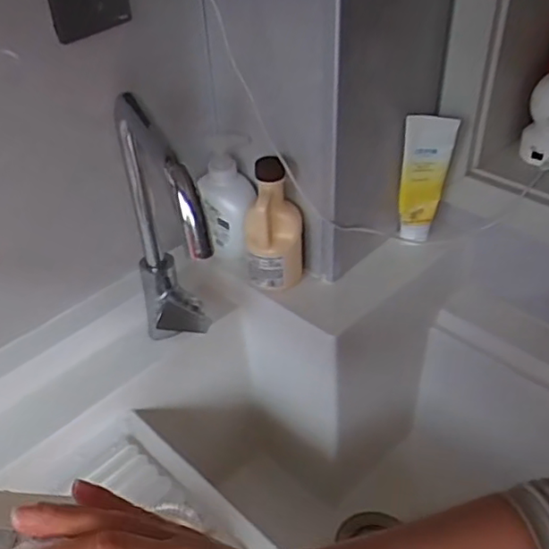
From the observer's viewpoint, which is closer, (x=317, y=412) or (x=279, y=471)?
(x=317, y=412)

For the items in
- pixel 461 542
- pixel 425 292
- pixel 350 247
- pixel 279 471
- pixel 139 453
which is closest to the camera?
pixel 461 542

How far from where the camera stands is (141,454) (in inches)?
26.43

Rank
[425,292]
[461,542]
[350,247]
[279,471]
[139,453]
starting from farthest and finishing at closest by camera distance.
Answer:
[279,471], [425,292], [350,247], [139,453], [461,542]

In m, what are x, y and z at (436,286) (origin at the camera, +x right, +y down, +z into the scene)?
(0.219, 0.016, 0.843)

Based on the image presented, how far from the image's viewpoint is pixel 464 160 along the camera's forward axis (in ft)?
2.632

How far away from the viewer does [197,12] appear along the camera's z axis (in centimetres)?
62.8

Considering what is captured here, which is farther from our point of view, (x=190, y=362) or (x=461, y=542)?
(x=190, y=362)

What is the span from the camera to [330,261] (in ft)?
2.500

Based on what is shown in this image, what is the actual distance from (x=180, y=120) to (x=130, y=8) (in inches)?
6.37

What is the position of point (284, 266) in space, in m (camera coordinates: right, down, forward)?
(0.012, -0.009, 0.748)

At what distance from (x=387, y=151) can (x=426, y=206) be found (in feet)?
0.343

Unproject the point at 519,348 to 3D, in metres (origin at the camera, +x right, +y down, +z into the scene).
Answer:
(0.327, 0.099, 0.842)

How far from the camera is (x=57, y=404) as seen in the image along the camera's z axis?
71.5 centimetres

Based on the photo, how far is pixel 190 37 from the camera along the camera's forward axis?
66.1 centimetres

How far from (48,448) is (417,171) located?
0.560 m

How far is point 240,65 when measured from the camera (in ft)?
2.299

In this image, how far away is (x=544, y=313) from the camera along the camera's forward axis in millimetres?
843

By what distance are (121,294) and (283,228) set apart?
0.230 metres

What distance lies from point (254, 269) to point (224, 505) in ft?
0.927

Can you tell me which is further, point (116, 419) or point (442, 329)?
point (442, 329)

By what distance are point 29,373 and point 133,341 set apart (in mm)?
132

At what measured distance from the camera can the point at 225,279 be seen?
2.745 feet
